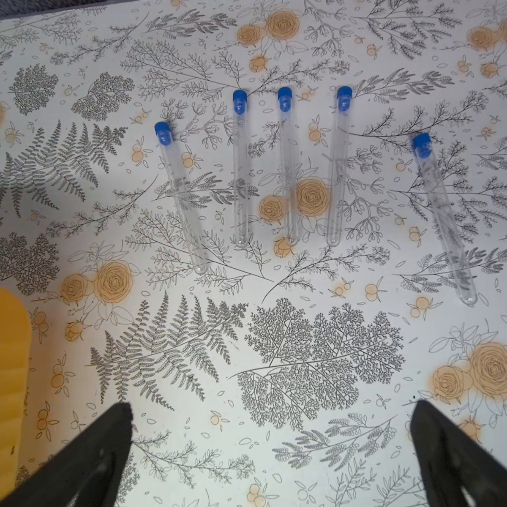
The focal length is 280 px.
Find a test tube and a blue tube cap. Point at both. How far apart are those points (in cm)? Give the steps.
Test tube: at (422, 143), depth ≈ 28.3 cm
Blue tube cap: at (163, 129), depth ≈ 30.0 cm
Gap in the image plane ≈ 26.5 cm
Depth gap = 30.0 − 28.3 = 1.7 cm
Straight-line distance = √(gap in the image plane² + depth gap²) = √(26.5² + 1.7²) = 26.6 cm
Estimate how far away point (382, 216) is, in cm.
28.4
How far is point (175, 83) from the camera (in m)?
0.327
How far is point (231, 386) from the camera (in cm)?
26.1
